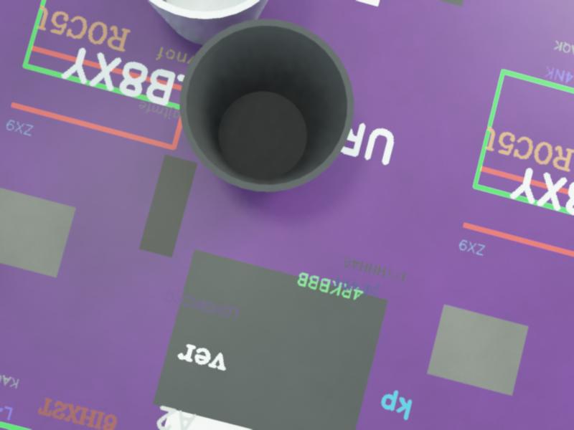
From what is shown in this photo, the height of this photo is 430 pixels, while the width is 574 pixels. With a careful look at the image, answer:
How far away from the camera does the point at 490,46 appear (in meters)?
0.460

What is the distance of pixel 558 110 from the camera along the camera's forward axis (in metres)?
0.460

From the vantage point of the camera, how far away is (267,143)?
1.463 ft

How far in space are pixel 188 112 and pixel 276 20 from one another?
5.6cm

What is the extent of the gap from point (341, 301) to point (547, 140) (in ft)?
0.473

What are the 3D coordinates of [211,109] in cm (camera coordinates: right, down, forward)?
(-3.8, -5.3, 41.6)

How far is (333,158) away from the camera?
36.3cm

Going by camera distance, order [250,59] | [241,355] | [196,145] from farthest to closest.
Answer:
[241,355] > [250,59] > [196,145]

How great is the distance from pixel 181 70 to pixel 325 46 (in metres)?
0.112

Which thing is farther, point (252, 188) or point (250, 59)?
point (250, 59)

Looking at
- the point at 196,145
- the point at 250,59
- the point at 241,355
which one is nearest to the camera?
the point at 196,145

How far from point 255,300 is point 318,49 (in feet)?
0.472

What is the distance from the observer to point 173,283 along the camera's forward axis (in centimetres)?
44.3

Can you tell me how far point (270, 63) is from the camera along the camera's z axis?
0.408m

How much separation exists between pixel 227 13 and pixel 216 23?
16 millimetres

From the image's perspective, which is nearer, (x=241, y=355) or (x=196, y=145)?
(x=196, y=145)

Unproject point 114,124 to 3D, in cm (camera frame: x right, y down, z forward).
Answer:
(-9.2, -4.9, 44.6)

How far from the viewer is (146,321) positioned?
1.446 ft

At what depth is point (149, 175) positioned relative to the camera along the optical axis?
0.446 meters

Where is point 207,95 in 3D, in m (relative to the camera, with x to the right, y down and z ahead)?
(-0.038, -0.057, 0.400)

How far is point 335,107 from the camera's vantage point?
386 mm

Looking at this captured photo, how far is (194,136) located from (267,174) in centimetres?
8.7

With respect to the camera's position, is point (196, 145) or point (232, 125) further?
point (232, 125)
